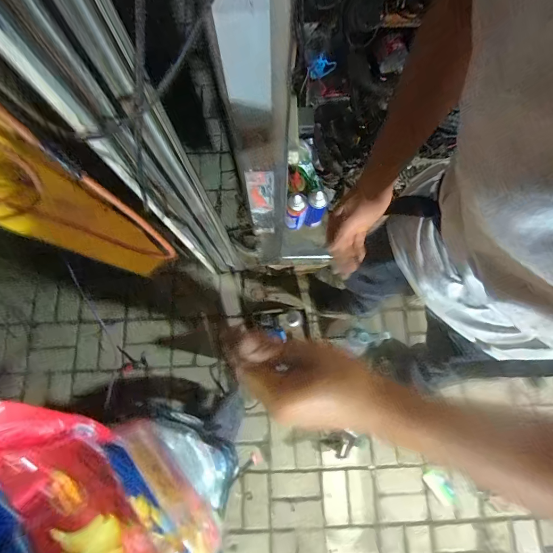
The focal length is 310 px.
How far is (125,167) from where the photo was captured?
391 millimetres

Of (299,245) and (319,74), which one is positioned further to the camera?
(299,245)

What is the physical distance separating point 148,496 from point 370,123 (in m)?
1.026

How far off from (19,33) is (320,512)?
142.6 centimetres

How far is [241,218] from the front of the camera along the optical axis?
1326 millimetres

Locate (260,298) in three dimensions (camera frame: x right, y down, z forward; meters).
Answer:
(-0.066, 0.093, 1.289)

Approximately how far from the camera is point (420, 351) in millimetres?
1150

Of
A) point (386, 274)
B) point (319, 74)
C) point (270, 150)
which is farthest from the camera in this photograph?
point (319, 74)

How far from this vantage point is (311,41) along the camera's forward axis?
0.683 meters

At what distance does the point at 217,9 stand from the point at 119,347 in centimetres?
124.6

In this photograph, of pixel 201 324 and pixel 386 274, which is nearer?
pixel 386 274

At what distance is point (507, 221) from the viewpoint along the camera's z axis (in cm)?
23.5

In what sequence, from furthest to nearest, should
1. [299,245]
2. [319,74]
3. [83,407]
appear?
1. [83,407]
2. [299,245]
3. [319,74]

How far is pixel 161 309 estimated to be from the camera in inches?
49.68

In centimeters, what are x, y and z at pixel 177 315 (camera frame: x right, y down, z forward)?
(-40.6, 16.1, 126.3)

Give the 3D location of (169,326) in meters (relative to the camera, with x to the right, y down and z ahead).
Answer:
(-0.437, 0.206, 1.257)

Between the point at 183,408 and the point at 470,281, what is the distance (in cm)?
110.9

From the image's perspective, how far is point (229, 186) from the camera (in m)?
1.401

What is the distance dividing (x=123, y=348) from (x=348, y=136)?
1.142 m

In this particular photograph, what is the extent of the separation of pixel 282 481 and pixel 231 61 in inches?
51.41

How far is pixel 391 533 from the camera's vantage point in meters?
1.115

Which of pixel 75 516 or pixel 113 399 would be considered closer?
pixel 75 516

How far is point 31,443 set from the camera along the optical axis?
317 millimetres
